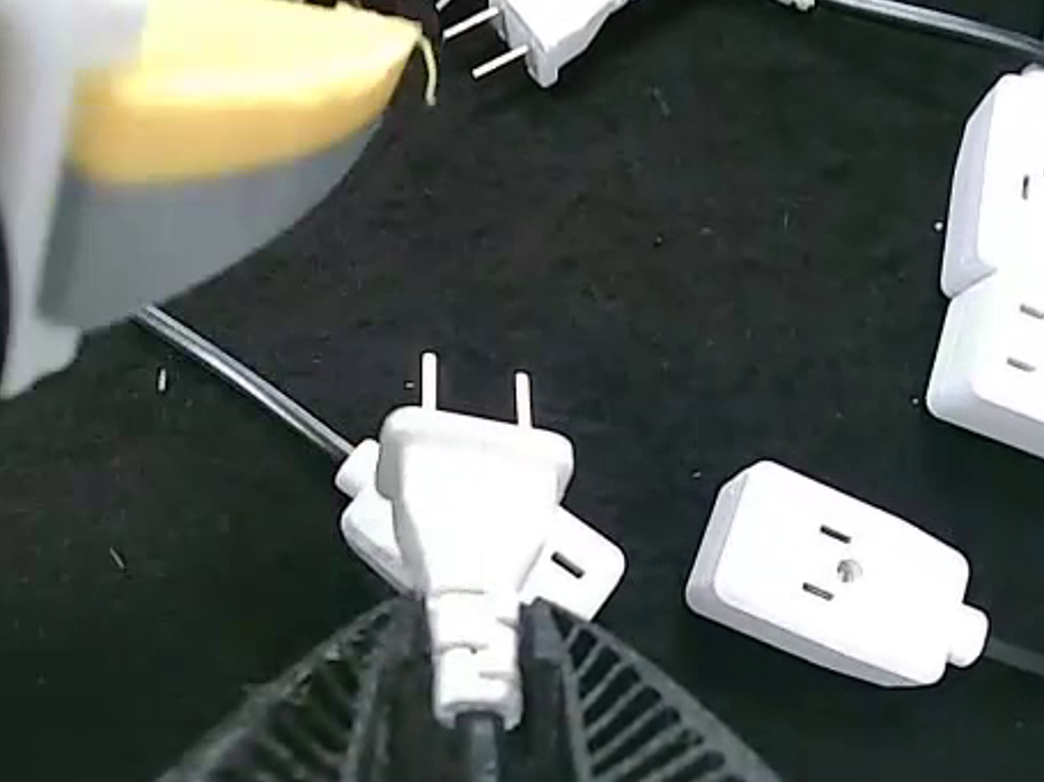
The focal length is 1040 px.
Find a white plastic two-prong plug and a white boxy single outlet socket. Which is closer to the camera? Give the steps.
White plastic two-prong plug: pixel (471, 482), depth: about 12.7 cm
White boxy single outlet socket: pixel (827, 574), depth: about 19.7 cm
Comparison: 12.7 < 19.7
Closer: white plastic two-prong plug
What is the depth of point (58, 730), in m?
0.195
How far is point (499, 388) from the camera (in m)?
0.219
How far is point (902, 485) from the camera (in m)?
0.224
